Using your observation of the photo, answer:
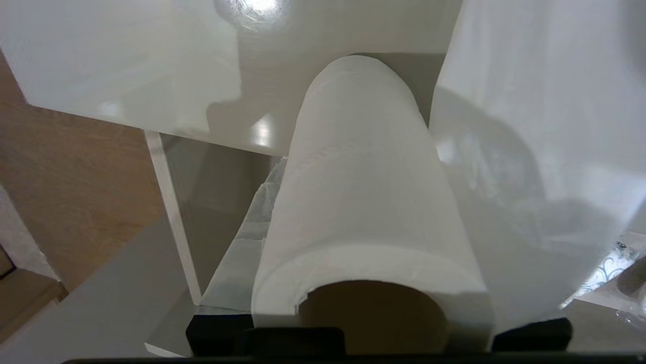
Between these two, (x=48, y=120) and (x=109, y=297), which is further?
(x=48, y=120)

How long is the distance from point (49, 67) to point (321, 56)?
0.564 ft

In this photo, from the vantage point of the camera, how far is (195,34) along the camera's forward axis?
0.164 meters

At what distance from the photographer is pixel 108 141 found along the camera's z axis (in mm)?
1120

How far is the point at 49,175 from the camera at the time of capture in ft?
4.199

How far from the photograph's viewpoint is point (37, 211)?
1.411 meters

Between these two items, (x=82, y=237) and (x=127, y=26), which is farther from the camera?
(x=82, y=237)

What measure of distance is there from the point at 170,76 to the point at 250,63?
0.166 ft

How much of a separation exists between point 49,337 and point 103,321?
0.346ft

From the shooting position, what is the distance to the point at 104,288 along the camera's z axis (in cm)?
86.8

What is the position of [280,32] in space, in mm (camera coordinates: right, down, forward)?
(-21, -73, 156)

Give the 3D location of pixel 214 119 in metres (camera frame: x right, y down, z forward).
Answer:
(-0.064, -0.039, 0.191)

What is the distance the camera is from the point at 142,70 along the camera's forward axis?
0.606 ft

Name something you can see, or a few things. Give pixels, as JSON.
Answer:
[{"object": "roll", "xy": [363, 191]}]

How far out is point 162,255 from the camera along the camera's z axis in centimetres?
97.3

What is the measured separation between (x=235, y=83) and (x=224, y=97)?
0.038 feet

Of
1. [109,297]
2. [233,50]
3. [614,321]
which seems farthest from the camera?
[109,297]

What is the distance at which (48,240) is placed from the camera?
4.918ft
